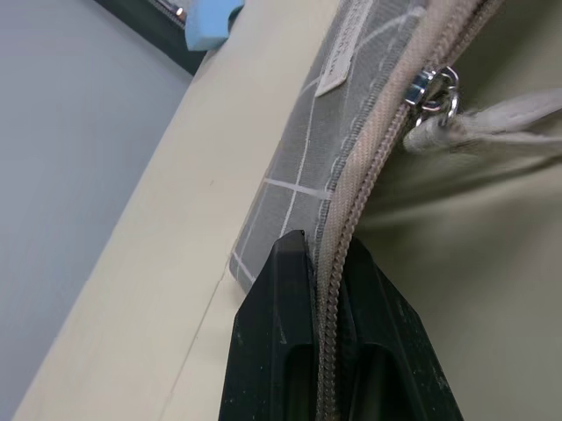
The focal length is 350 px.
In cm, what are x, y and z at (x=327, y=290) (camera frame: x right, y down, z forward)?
(0.9, 1.6, 6.8)

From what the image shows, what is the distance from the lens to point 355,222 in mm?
71

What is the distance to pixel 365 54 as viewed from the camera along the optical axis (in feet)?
0.30

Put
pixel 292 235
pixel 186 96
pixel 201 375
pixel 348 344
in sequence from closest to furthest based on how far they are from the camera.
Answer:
pixel 348 344 < pixel 292 235 < pixel 201 375 < pixel 186 96

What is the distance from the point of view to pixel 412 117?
0.237ft

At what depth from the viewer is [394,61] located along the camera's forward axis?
72 millimetres

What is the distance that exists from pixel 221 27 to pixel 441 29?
1.669 ft

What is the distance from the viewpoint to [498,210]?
87mm

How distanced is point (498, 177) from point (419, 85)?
0.128 ft

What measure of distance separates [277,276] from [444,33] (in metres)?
0.06

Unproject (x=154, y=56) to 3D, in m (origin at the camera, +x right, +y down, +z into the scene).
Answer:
(-0.278, -0.342, 0.753)

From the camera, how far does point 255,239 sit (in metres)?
0.14

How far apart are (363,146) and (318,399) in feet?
0.16

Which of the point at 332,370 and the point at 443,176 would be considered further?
the point at 443,176

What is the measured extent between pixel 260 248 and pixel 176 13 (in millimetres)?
750

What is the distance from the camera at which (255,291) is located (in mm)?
67

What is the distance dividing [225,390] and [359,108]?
0.06m

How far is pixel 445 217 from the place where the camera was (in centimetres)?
9.8

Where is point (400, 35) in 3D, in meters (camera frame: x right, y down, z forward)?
(0.026, -0.038, 0.073)

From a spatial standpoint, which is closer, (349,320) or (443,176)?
(349,320)

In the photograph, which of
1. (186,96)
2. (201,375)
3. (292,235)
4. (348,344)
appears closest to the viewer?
(348,344)

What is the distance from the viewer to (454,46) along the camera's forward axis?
69 millimetres

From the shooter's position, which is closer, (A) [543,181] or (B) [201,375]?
(A) [543,181]
